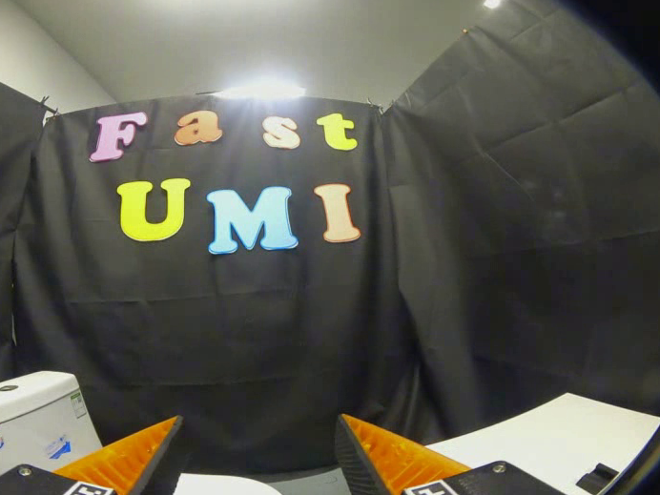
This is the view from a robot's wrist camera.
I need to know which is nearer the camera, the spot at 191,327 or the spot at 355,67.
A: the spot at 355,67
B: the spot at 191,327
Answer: B
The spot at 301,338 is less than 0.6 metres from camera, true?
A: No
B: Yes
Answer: A
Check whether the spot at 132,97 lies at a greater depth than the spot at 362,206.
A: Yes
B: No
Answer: A
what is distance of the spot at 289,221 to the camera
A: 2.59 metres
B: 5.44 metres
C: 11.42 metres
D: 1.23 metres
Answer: D
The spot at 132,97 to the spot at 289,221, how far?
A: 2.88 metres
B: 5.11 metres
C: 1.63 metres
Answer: A
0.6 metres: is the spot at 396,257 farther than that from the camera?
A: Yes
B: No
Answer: A
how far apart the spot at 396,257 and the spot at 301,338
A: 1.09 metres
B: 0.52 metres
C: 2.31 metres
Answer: B
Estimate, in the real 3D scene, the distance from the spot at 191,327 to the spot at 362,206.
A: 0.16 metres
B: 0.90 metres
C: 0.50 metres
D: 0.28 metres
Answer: B
